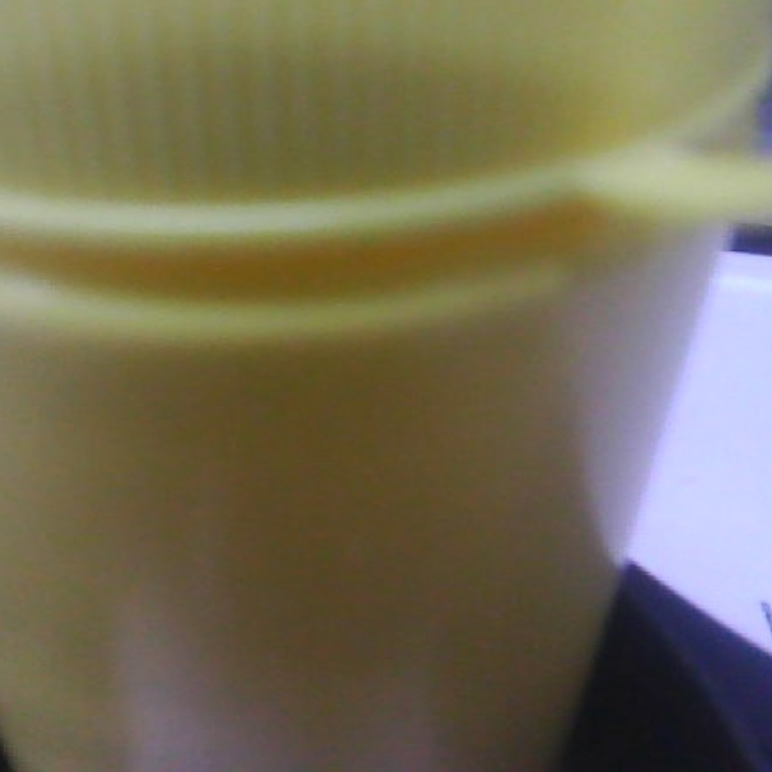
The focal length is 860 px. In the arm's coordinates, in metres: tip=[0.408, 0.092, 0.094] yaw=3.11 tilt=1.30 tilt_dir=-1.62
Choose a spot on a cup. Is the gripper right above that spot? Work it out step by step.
Cup: at (264, 266)
Going straight down, the gripper lands at: (287, 567)
Error right in the image ≈ -0.005 m
Error up in the image ≈ 0.001 m
Image right, in the arm's axes = (cos(yaw), sin(yaw)) = (cos(3.11), sin(3.11)) = (-1.000, 0.032)
Image up, in the arm's axes = (-sin(yaw), cos(yaw)) = (-0.032, -1.000)
Move = error right × image right + error up × image up = -0.005 × (-1.000, 0.032) + 0.001 × (-0.032, -1.000) = (0.005, -0.001) m
Target = tip + move = (0.408, 0.092) + (0.005, -0.001) = (0.413, 0.091) m
Length of the move = √(0.005² + (-0.001)²) = 0.005 m
Lined up (within 0.02 m)? 0.005 < 0.02, so yes
